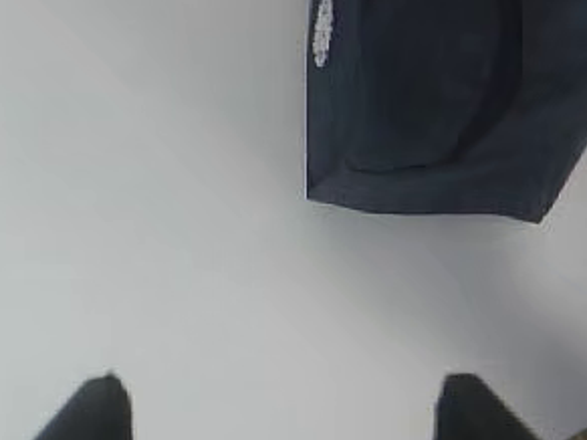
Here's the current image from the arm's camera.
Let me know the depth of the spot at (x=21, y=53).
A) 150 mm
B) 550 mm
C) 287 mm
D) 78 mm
B)
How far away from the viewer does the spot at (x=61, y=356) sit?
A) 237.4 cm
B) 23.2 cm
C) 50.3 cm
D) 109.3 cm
C)
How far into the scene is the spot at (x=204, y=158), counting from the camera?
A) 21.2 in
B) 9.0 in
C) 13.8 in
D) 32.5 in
A)
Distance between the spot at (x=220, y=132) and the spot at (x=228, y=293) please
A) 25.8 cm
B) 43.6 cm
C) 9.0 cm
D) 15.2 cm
C)
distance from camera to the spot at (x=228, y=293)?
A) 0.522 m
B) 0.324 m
A)
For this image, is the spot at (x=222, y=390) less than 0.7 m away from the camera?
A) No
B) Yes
B)
